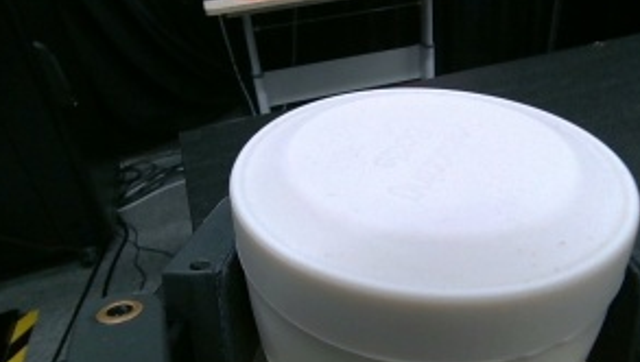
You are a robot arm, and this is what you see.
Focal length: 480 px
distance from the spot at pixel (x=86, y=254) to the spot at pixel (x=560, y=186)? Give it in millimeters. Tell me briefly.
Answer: Roughly 1707 millimetres in a straight line.
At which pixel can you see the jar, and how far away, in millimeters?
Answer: (x=435, y=262), 57 millimetres
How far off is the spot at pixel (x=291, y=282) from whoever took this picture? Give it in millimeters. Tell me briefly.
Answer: 61 millimetres, roughly.
